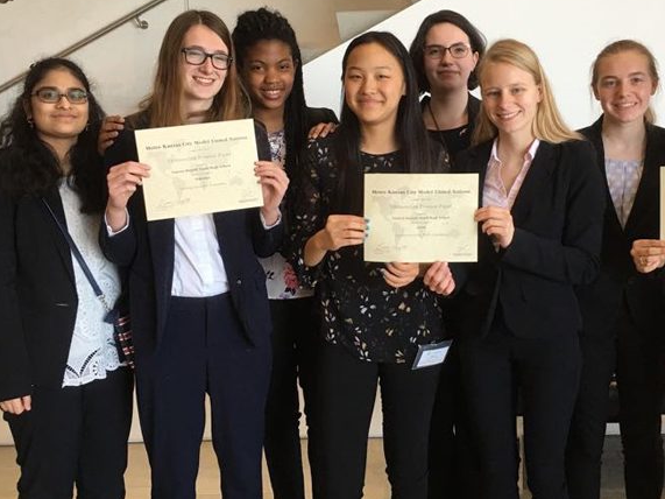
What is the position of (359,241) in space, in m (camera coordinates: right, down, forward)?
(0.06, -0.02, 1.73)

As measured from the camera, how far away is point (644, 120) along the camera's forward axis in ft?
6.40

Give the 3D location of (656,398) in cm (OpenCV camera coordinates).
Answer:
(92, 42, 200)

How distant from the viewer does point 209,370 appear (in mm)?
1923

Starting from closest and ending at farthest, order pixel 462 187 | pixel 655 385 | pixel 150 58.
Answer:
pixel 462 187 → pixel 655 385 → pixel 150 58

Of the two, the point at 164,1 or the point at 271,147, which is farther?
the point at 164,1

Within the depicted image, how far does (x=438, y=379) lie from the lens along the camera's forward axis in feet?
6.49

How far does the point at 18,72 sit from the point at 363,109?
2434mm

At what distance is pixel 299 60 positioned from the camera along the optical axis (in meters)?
2.15

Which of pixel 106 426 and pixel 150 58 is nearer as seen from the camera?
pixel 106 426

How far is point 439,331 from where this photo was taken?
1840mm

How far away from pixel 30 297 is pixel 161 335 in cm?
33

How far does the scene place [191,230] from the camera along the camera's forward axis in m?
1.88

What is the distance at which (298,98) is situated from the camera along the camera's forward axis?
2.14 meters

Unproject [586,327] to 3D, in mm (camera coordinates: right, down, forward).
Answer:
(681, 208, 1922)

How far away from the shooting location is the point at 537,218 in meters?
1.76

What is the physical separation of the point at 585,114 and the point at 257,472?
87.1 inches

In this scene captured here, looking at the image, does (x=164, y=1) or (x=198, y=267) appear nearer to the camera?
(x=198, y=267)

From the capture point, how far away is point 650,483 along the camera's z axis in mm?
2069

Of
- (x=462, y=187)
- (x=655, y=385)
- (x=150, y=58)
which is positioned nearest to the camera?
(x=462, y=187)

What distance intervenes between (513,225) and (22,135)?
3.95 feet

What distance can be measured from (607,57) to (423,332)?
2.88 ft

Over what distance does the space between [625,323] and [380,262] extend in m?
0.73
